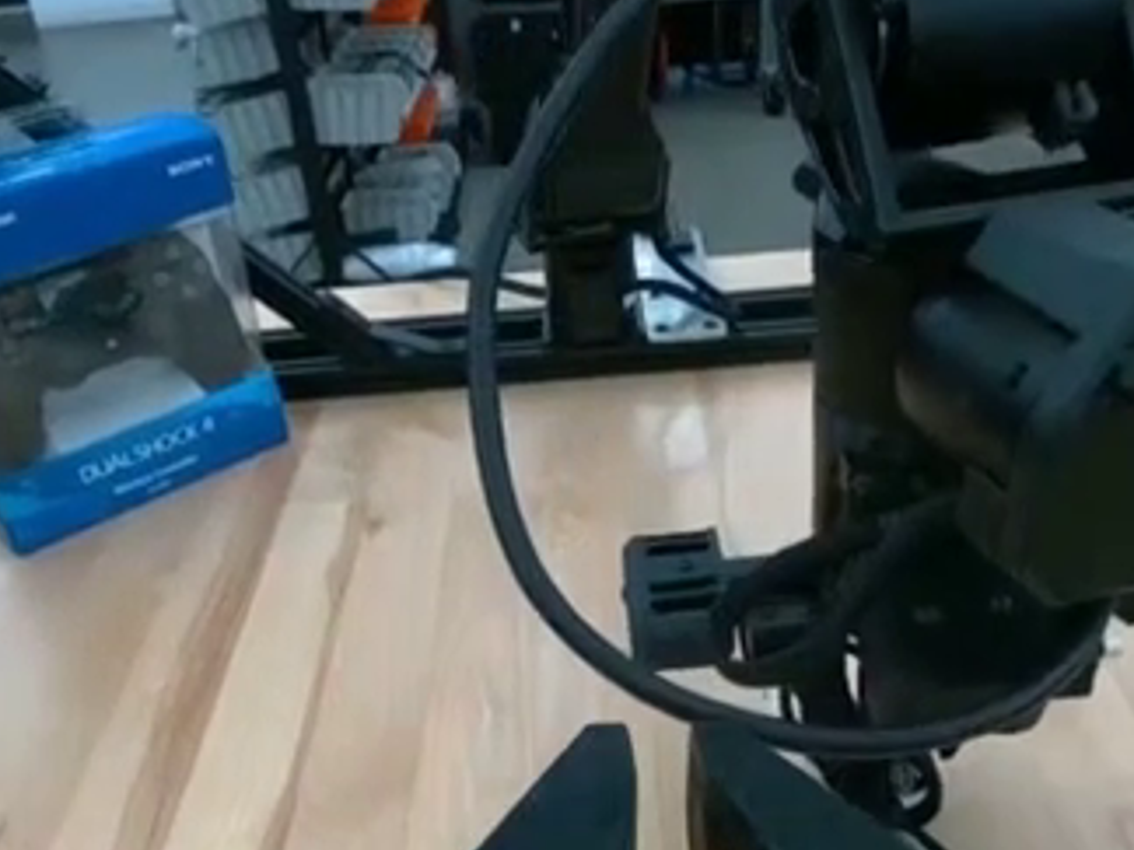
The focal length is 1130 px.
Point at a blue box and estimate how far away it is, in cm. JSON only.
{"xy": [54, 250], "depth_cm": 54.1}
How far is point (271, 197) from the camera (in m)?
2.605
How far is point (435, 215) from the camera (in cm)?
283.8
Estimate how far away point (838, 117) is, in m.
0.255
